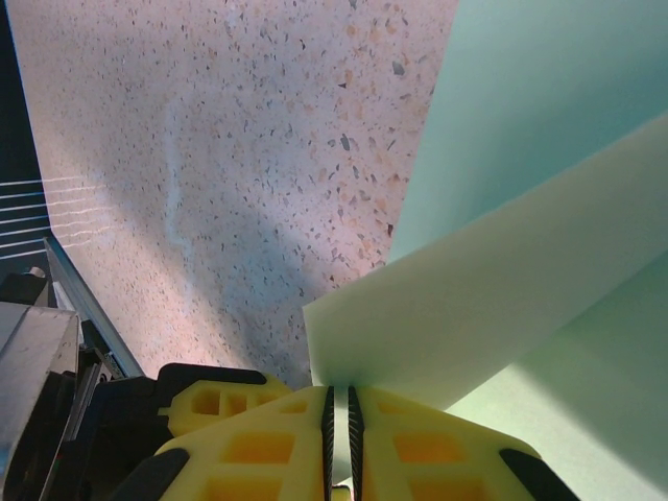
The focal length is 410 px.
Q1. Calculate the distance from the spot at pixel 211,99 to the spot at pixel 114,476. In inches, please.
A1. 5.7 inches

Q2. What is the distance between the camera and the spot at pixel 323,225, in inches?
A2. 5.4 inches

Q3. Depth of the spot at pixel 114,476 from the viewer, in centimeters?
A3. 13.1 centimeters

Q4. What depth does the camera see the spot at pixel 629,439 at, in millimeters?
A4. 83 millimeters

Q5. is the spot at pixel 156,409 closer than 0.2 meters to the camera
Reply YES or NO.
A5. YES

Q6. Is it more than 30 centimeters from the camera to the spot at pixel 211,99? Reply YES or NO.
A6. NO

